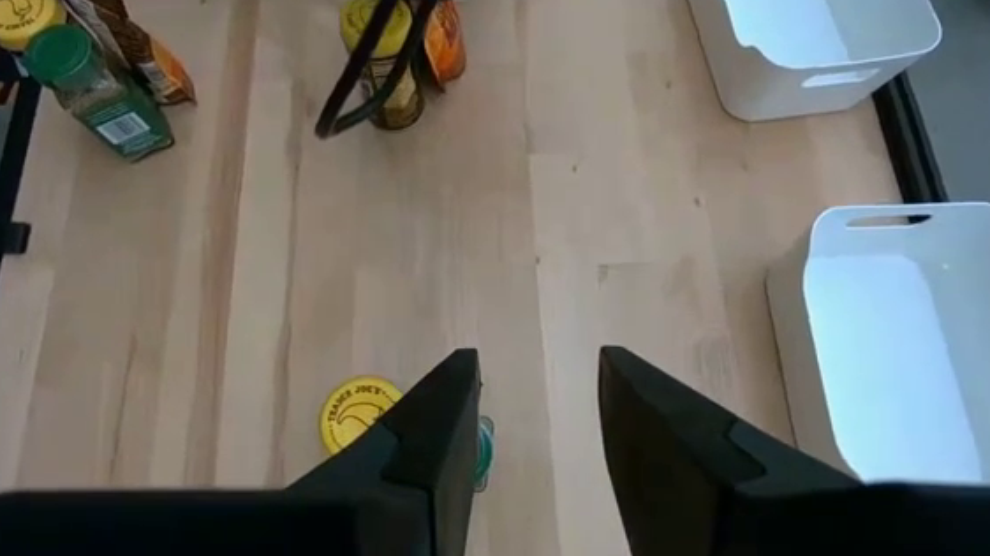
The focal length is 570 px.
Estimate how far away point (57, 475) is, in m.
0.39
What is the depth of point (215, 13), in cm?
51.7
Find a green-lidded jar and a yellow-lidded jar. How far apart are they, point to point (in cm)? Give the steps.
Green-lidded jar: at (99, 94), depth ≈ 39.6 cm
Yellow-lidded jar: at (25, 11), depth ≈ 38.2 cm
Difference across the image ≈ 6.6 cm
Depth difference = 39.6 − 38.2 = 1.4 cm
Distance = √(difference across the image² + depth difference²) = √(6.6² + 1.4²) = 6.7 cm
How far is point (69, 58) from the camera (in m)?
0.37
